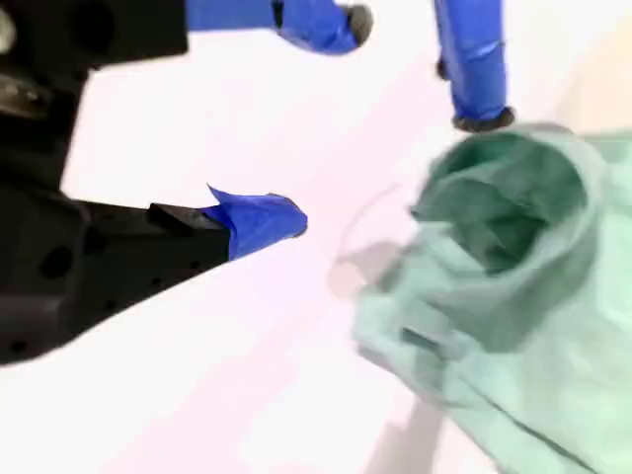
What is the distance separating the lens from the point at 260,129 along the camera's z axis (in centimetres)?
30.4

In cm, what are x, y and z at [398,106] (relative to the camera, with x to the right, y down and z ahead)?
(3.4, -7.5, 23.7)

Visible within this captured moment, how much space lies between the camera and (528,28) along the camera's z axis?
0.681 ft

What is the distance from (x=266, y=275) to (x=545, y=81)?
0.175m

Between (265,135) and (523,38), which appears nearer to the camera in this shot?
(523,38)

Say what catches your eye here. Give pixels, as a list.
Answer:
- tshirt (494, 297)

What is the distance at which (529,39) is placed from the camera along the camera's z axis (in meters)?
0.205

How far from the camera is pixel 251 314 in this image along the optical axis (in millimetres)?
239

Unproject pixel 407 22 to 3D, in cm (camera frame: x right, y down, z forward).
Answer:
(4.1, -13.6, 25.9)

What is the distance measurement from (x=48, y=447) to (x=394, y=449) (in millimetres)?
263

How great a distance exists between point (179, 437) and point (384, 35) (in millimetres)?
282

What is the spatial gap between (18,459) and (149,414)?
146mm

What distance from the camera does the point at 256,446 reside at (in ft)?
0.671

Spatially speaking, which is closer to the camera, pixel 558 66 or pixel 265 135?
pixel 558 66

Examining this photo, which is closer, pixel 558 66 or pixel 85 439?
pixel 558 66

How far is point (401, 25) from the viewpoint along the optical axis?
0.260 meters

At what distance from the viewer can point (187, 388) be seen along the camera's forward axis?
0.801 ft

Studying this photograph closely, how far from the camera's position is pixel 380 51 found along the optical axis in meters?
0.263
